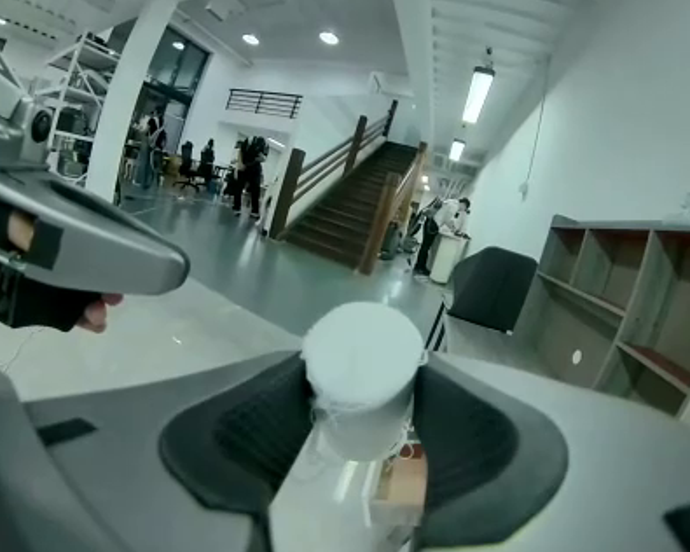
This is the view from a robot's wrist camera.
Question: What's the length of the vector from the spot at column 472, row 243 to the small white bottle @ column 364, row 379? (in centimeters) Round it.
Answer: ~391cm

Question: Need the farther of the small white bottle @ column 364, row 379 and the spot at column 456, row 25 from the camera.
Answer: The spot at column 456, row 25

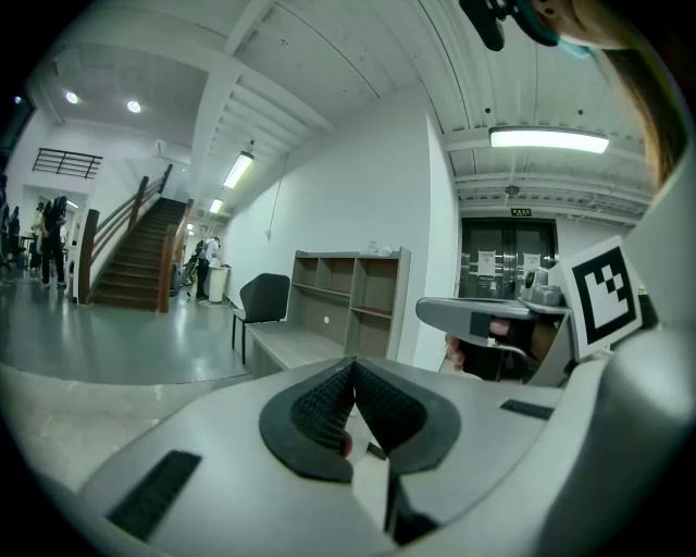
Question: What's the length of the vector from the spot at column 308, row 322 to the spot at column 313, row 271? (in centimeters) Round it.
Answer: ~42cm

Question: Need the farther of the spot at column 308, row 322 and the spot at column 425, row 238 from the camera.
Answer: The spot at column 308, row 322

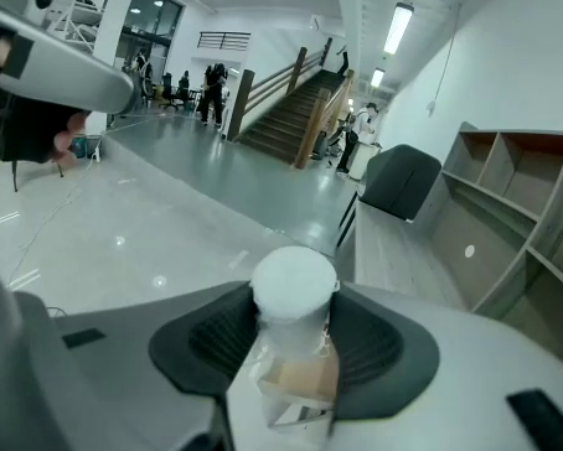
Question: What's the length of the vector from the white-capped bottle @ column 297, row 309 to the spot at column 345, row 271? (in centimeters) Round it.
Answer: ~112cm

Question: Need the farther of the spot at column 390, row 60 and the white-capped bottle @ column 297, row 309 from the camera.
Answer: The spot at column 390, row 60

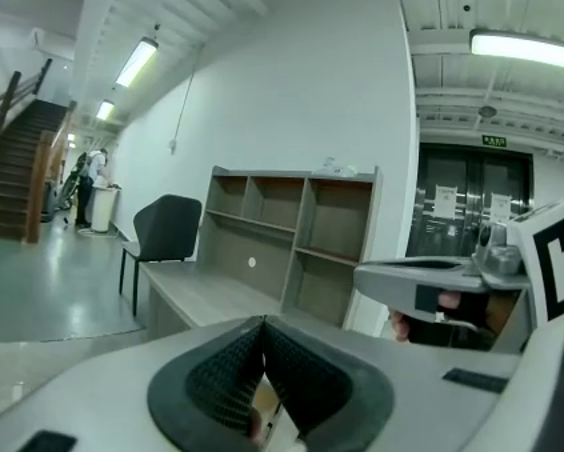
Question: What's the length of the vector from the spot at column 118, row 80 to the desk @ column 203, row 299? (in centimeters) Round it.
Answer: ~307cm

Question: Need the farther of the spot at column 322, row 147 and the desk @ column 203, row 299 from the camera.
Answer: The spot at column 322, row 147

